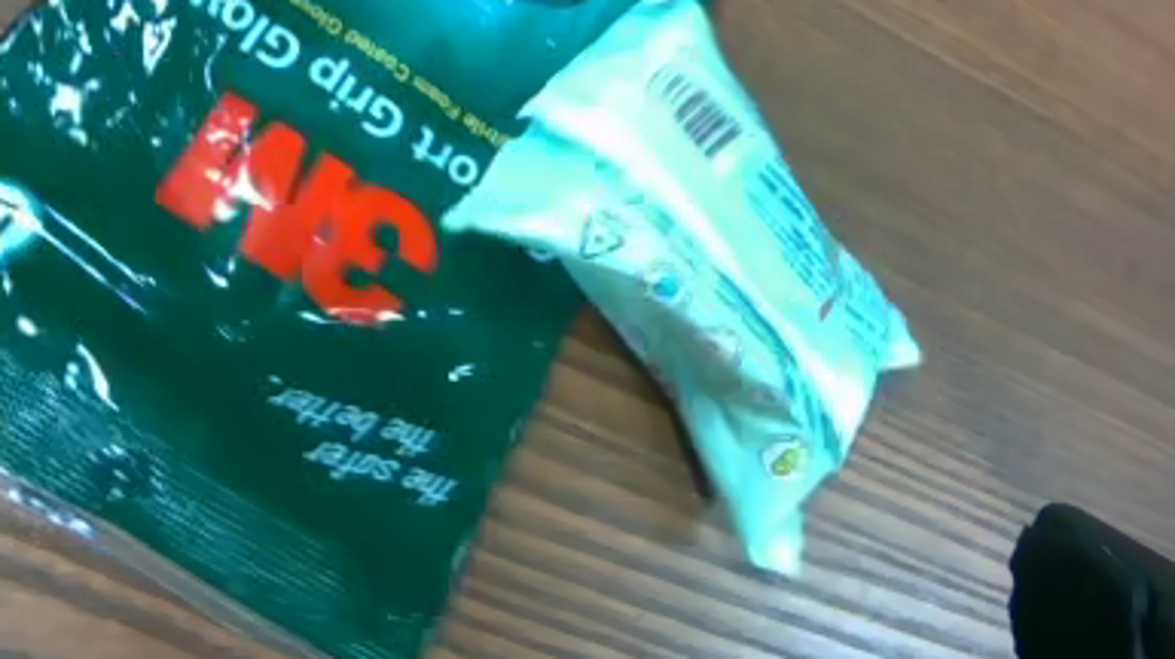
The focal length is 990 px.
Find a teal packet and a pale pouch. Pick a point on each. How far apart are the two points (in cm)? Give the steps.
Teal packet: at (141, 294), depth ≈ 20.2 cm
Pale pouch: at (642, 187), depth ≈ 21.4 cm
Offset in the image plane ≈ 10.6 cm
Depth offset = 21.4 − 20.2 = 1.2 cm
Straight-line distance = √(offset in the image plane² + depth offset²) = √(10.6² + 1.2²) = 10.7 cm
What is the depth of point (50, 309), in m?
0.197
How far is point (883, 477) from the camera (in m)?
0.275
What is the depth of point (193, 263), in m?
0.205
